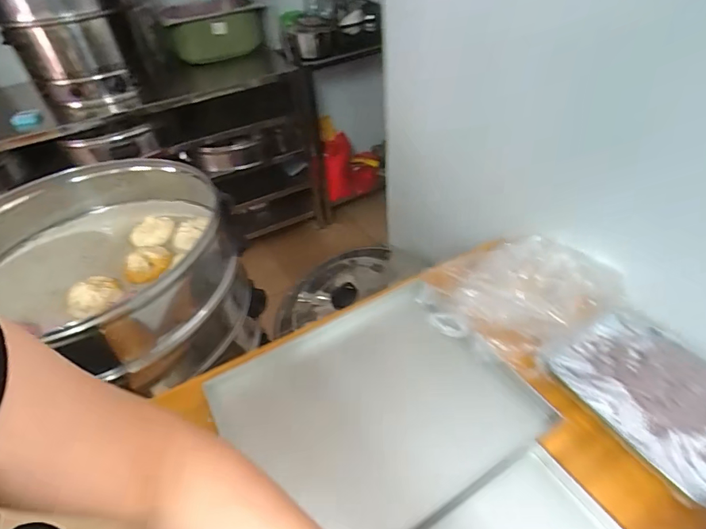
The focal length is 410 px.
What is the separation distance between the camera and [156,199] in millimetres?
982

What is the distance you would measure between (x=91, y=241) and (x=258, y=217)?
1444mm

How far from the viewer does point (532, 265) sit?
2.376 ft

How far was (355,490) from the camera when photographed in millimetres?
553

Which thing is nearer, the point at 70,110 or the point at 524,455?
the point at 524,455

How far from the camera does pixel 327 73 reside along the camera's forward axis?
202.7 cm

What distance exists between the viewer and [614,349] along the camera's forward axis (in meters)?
0.592

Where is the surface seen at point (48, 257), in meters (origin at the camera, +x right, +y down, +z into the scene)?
(-0.640, -0.015, 0.867)

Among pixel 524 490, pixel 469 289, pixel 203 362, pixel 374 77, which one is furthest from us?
pixel 374 77

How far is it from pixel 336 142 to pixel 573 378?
1803 millimetres

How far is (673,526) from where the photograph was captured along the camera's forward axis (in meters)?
0.476

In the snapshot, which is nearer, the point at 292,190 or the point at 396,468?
the point at 396,468

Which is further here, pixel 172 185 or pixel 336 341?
pixel 172 185

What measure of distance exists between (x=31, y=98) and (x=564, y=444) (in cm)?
229.4

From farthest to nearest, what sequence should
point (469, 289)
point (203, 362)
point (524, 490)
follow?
point (203, 362) → point (469, 289) → point (524, 490)

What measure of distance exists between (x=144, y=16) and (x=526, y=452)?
6.463 ft

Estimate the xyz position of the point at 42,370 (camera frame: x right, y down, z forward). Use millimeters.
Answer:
(-177, 61, 236)

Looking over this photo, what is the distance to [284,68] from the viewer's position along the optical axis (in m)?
1.750

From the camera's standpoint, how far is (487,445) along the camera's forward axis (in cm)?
55.8

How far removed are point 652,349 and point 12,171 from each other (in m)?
1.952

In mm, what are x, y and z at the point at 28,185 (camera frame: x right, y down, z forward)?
(-711, -173, 903)

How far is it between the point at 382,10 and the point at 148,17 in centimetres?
94.1

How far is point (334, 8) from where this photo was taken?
5.685ft
